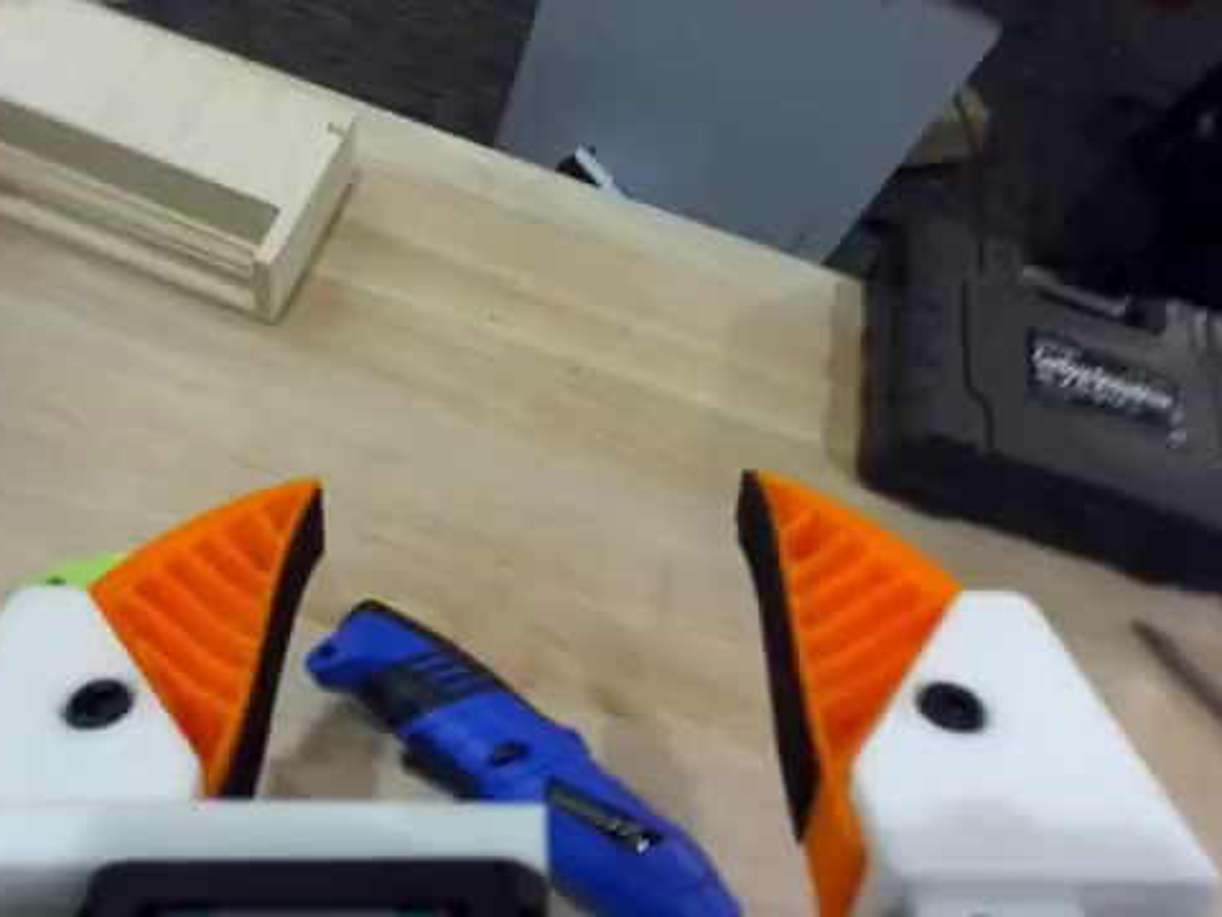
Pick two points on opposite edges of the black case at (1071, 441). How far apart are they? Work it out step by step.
Physical size ~ 13.4 cm
Endpoints: (1041, 539), (1111, 318)
Size in the image = sqrt((1111 - 1041)**2 + (539 - 318)**2) = 232 px
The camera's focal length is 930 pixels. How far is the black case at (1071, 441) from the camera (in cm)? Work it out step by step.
Distance from the camera = focal length * physical size / size in the image = 930 * 13.4 / 232 = 53.7 cm
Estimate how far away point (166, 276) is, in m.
0.475
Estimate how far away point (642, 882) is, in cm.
32.5
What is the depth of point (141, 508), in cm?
42.8
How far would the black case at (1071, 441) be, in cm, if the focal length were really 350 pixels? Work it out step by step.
Distance from the camera = focal length * physical size / size in the image = 350 * 13.4 / 232 = 20.2 cm
